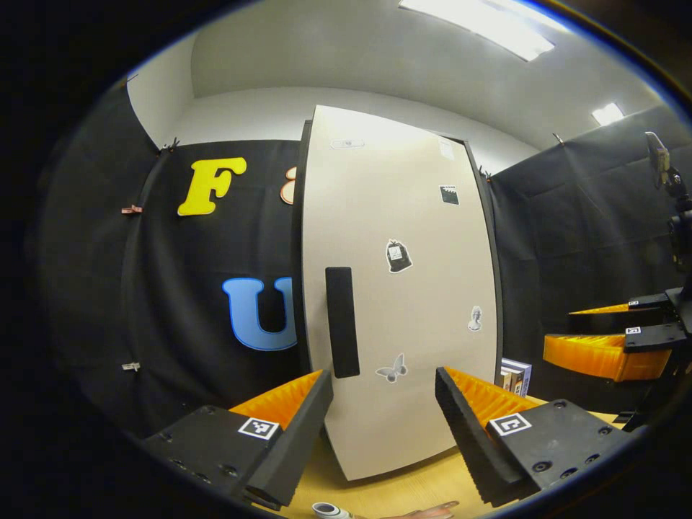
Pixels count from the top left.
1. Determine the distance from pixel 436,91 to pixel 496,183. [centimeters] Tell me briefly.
In the real scene, pixel 436,91 and pixel 496,183 are separated by 134.2 cm, point to point.
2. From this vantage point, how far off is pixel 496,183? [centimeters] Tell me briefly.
Measured from the camera, pixel 496,183 is 112.5 cm away.
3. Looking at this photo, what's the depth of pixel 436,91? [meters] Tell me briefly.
Looking through the camera, pixel 436,91 is about 1.496 m away.
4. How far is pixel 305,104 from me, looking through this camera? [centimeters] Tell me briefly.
Pixel 305,104 sits 121.6 cm from the camera.
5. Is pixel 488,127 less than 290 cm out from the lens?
yes
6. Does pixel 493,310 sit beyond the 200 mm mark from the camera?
yes
